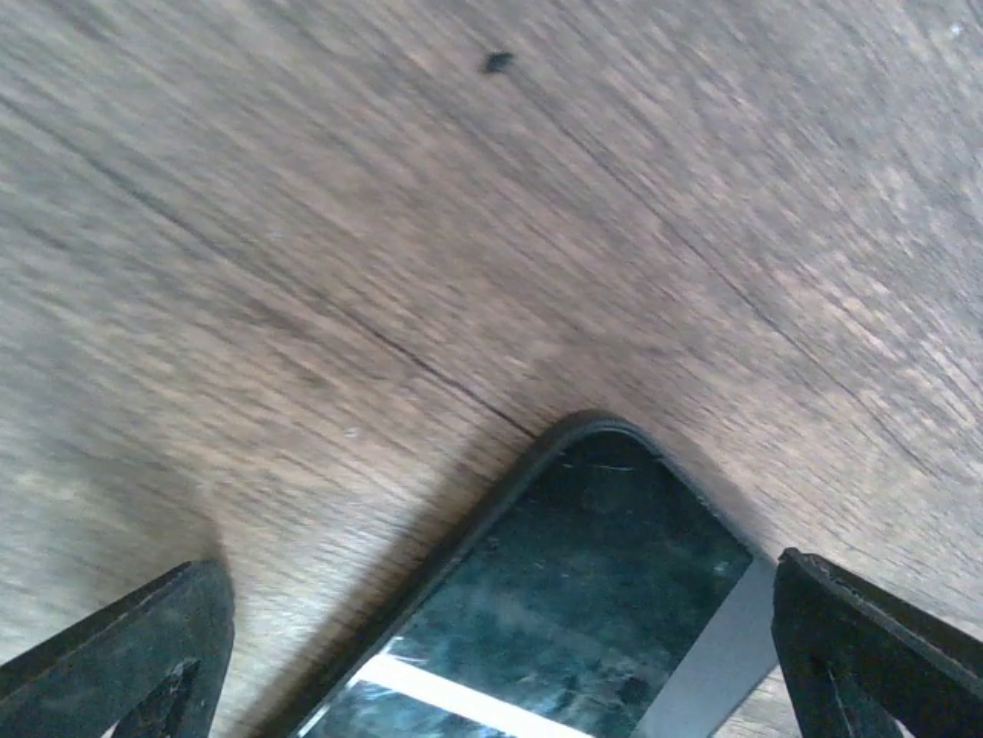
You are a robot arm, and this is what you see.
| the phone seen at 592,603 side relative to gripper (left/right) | Right. |
